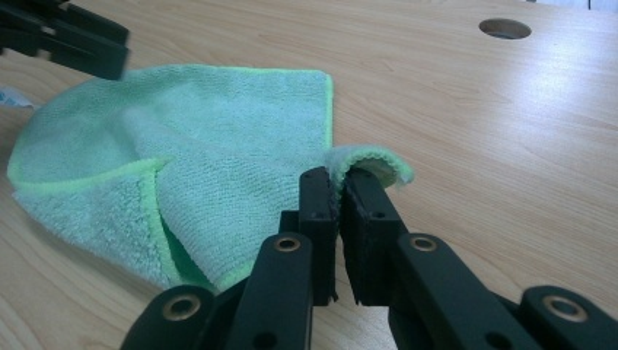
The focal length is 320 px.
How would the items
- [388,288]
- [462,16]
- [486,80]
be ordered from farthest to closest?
[462,16], [486,80], [388,288]

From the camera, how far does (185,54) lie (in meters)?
0.33

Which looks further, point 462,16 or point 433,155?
point 462,16

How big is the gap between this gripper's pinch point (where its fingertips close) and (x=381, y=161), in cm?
2.2

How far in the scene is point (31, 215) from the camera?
18.6cm

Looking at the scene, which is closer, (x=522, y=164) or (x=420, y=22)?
(x=522, y=164)

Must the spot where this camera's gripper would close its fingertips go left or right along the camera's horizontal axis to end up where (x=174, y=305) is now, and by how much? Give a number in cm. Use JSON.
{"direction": "left", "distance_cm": 3.3}

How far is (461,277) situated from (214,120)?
223 millimetres

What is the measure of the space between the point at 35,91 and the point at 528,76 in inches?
17.55

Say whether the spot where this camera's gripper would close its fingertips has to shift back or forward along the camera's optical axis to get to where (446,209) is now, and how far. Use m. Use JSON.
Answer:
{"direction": "forward", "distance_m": 0.074}

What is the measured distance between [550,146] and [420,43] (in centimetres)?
16.3

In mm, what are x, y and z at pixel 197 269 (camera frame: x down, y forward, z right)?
(47, 159, -56)

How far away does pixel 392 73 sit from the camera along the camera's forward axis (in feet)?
0.93

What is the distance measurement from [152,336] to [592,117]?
1.000 ft

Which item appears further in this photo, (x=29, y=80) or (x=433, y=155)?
(x=29, y=80)

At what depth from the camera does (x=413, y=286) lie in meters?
0.06

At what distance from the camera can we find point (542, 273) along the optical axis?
0.16m

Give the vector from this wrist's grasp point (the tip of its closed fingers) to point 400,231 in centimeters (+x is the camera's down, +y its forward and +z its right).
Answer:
(0.7, -3.7, 1.3)

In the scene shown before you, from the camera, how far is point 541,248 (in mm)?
167

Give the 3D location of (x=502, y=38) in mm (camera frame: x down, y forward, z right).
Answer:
(-138, 319, 197)

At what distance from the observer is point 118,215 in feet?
0.55

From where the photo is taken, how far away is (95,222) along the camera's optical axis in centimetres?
17.2

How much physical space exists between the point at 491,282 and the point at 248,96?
214mm

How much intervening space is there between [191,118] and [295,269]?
0.22 metres

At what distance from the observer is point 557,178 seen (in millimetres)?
197

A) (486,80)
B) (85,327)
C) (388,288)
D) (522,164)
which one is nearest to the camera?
(388,288)

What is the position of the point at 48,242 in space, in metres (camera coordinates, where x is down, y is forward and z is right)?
(0.040, 0.184, -0.152)
